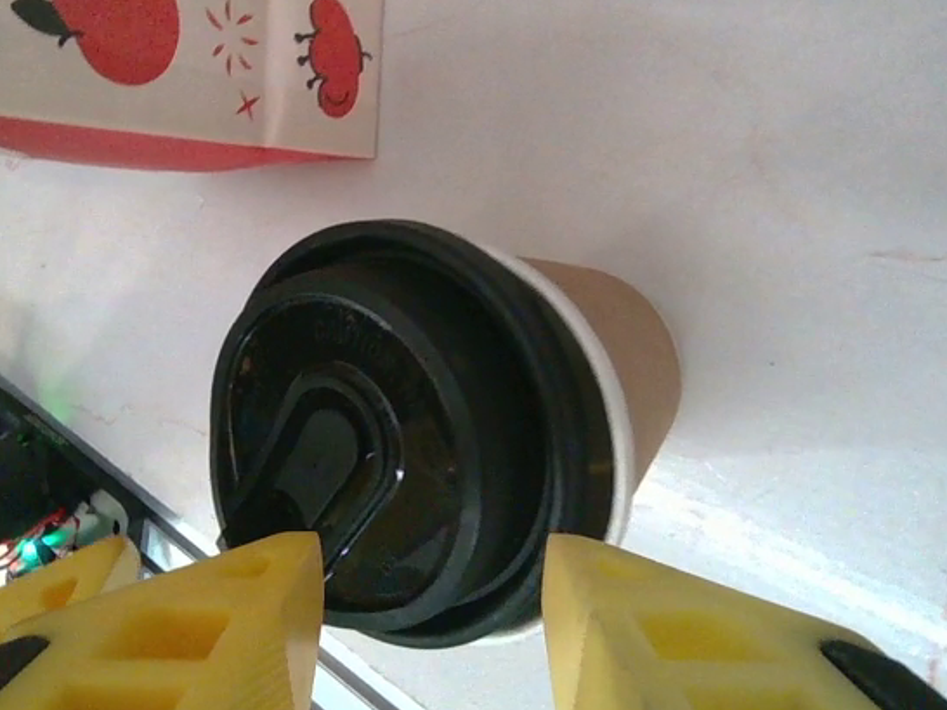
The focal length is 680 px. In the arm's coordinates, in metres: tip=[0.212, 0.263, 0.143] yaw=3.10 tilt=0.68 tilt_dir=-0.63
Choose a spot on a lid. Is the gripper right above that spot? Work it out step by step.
Lid: at (392, 445)
Where the gripper would land: (514, 511)
Error right in the picture ≈ -0.021 m
Error up in the picture ≈ 0.009 m
Picture right, in the arm's axes = (cos(yaw), sin(yaw)) = (cos(3.10), sin(3.10)) = (-0.999, 0.042)
Picture up, in the arm's axes = (-sin(yaw), cos(yaw)) = (-0.042, -0.999)
Move = error right × picture right + error up × picture up = -0.021 × (-0.999, 0.042) + 0.009 × (-0.042, -0.999) = (0.021, -0.010) m
Target = tip + move = (0.212, 0.263) + (0.021, -0.010) = (0.233, 0.253) m
Length of the move = √(0.021² + (-0.010)²) = 0.023 m
Lined up (within 0.02 m)? 0.023 ≥ 0.02, so no
